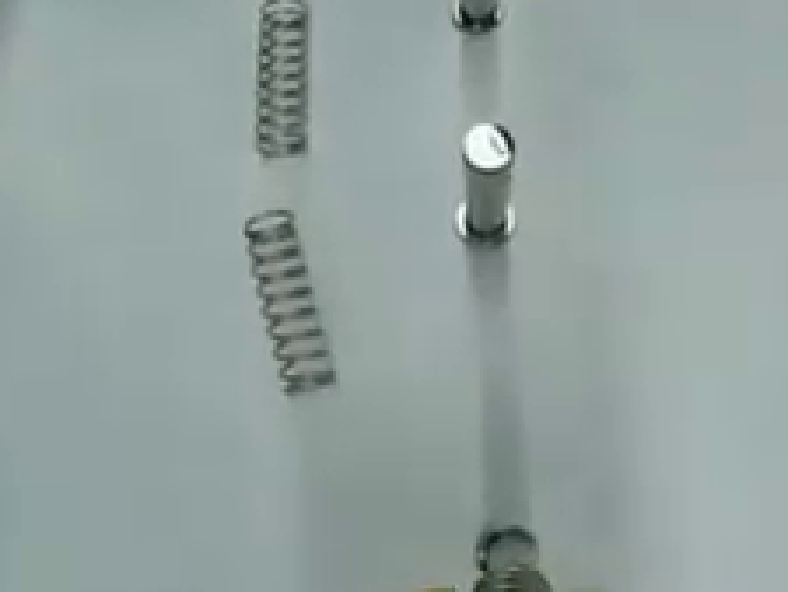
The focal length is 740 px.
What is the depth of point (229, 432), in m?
0.203
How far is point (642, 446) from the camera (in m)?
0.207
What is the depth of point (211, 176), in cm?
22.1
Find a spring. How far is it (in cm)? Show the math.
Pixel: (271, 236)
Edges: (264, 216), (310, 389)
Apparent size = √((310 − 264)² + (389 − 216)²) = 179 px
Real size ≈ 5.4 cm
Depth = focal length × real size / apparent size = 740 × 5.4 / 179 = 22.3 cm
